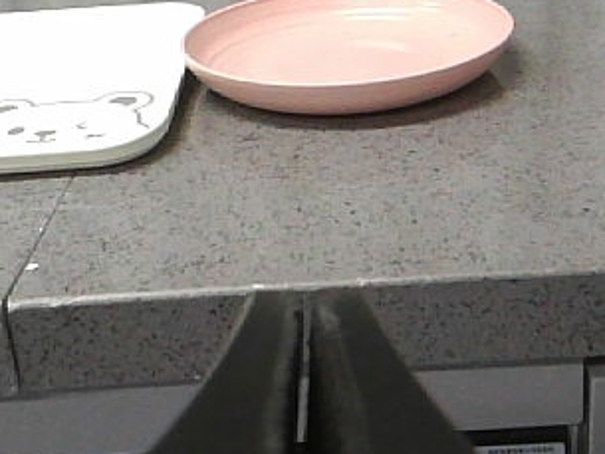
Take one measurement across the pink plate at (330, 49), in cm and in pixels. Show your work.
Physical size ≈ 18.8 cm
Opposite edges: (185, 49), (500, 49)
Apparent size = 500 - 185 = 315 px
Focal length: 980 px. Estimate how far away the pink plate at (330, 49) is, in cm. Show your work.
Distance = focal length × physical size / apparent size = 980 × 18.8 / 315 = 58.5 cm
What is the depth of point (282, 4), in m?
0.660
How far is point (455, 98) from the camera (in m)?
0.542
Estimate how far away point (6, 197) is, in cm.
46.8
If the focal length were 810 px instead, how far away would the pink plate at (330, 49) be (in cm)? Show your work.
Distance = focal length × physical size / apparent size = 810 × 18.8 / 315 = 48.3 cm
